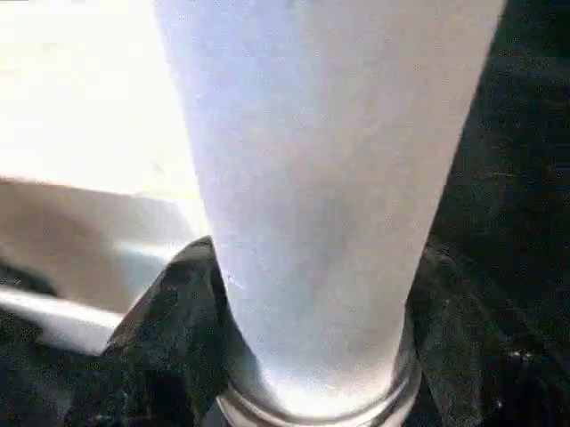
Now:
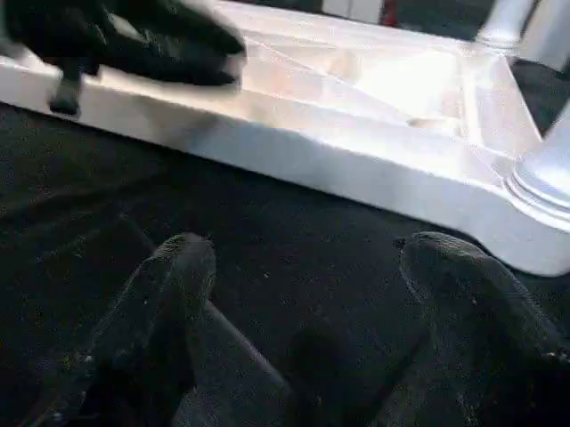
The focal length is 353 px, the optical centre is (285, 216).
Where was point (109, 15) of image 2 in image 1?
out of view
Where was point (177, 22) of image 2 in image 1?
out of view
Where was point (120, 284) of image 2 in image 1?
out of view
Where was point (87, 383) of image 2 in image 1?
on the gripper
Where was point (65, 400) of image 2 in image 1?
on the gripper
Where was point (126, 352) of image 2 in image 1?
on the gripper
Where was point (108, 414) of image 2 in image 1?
on the gripper
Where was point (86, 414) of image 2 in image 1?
on the gripper
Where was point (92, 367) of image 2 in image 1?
on the gripper
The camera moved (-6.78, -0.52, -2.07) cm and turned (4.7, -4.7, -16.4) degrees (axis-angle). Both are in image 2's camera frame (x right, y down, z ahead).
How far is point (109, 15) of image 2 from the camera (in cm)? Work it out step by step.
Same point in image 1: out of view, so can't triangulate
Depth by eye ~ 17.6 cm
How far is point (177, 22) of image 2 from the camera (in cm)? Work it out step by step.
Same point in image 1: out of view, so can't triangulate
Depth by eye ~ 18.4 cm
